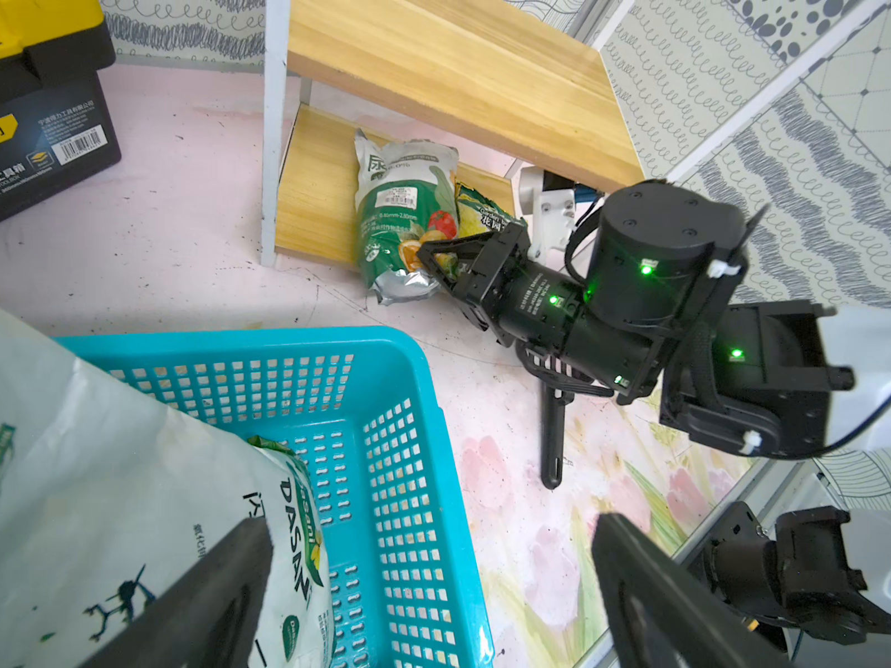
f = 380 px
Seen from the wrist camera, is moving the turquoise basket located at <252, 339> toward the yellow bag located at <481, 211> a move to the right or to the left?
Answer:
Right
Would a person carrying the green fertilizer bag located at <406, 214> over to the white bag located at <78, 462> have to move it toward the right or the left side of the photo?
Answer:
Left
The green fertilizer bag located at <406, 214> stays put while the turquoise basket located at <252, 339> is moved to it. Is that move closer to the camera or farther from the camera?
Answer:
Farther
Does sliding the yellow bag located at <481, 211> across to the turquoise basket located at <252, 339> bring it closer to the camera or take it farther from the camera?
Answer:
Closer
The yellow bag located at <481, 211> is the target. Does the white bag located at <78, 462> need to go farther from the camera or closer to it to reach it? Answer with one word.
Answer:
Farther
